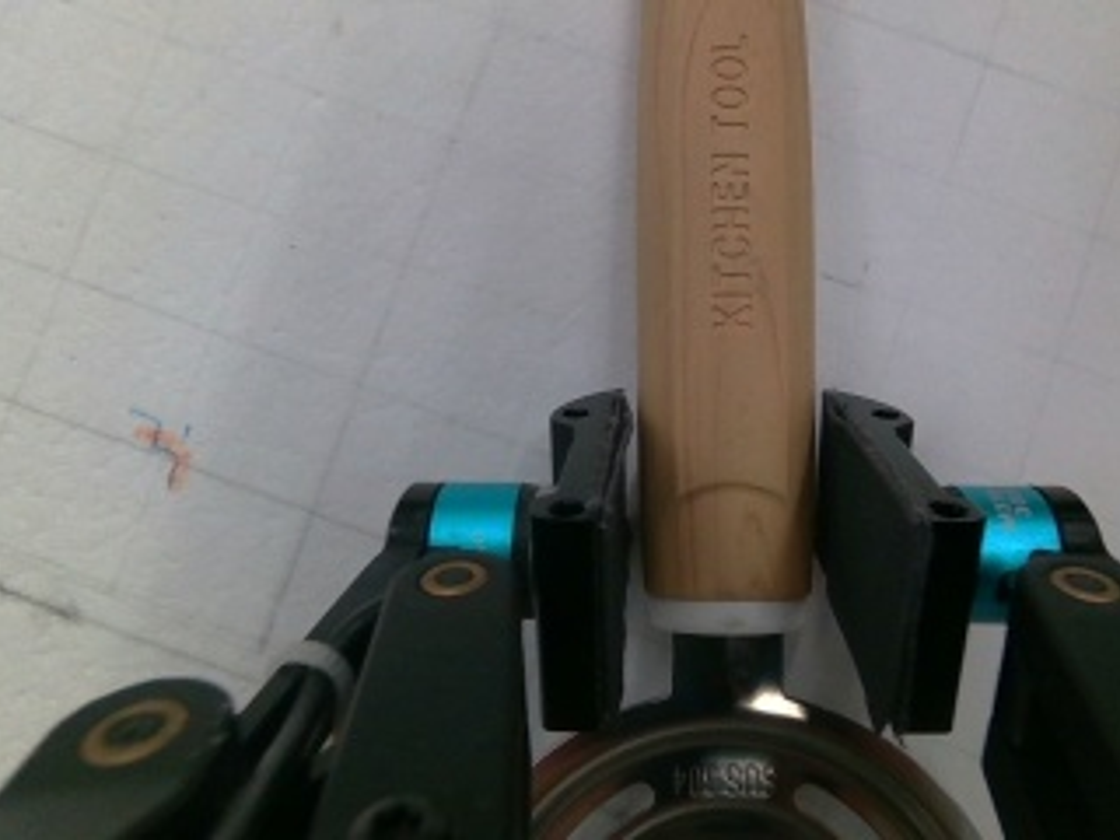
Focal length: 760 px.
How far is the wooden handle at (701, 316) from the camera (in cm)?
8.7
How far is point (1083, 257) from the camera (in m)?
0.11
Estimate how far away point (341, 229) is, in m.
0.11
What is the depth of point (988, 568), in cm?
7.4
